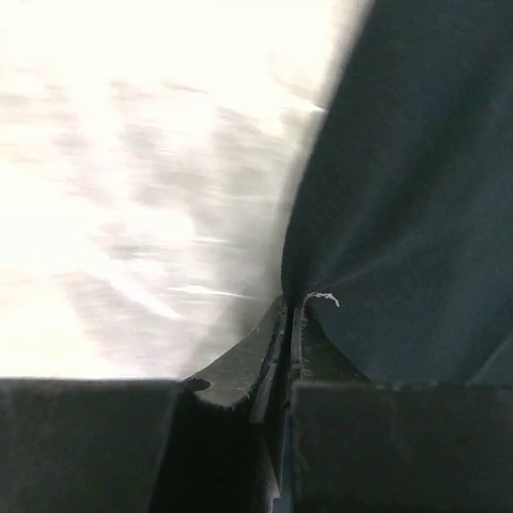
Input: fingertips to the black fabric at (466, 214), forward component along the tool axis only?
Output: 3.1 centimeters
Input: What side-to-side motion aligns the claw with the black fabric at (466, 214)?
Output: 6.5 centimeters to the right
